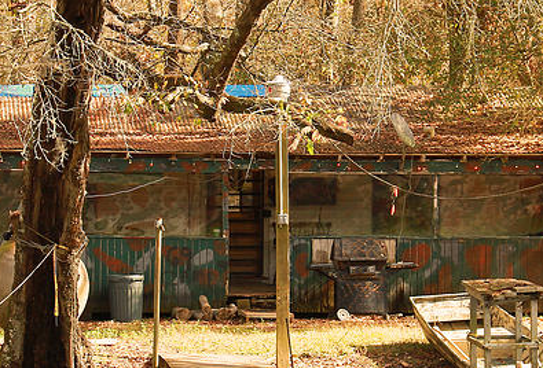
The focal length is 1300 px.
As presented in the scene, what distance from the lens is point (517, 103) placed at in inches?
817

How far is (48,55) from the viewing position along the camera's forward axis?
11.6 metres

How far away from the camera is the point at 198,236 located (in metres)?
19.0

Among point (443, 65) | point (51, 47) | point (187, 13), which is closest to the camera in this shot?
point (51, 47)

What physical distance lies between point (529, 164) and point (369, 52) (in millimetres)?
5116

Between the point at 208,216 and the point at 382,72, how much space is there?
6542 mm

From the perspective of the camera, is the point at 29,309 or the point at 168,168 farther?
the point at 168,168

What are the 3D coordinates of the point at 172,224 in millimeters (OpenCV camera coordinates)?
(-1454, 596, 19068)

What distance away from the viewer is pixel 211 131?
19.2m

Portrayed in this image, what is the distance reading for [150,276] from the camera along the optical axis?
18.8 metres

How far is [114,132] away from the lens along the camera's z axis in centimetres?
1890

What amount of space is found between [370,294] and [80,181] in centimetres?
724

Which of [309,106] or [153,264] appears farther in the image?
[153,264]

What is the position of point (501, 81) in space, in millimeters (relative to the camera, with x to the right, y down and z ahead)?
(3629, -1618, 20740)

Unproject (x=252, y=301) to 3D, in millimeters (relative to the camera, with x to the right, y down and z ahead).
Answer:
(-286, 1743, 19265)

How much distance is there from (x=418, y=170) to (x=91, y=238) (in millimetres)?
4826

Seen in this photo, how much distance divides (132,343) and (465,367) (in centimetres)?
473

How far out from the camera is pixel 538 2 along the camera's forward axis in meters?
13.6

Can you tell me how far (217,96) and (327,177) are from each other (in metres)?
7.65

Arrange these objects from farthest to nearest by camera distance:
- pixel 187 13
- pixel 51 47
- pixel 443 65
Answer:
pixel 443 65, pixel 187 13, pixel 51 47

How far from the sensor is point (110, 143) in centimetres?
1846

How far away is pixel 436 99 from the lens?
20.3 metres
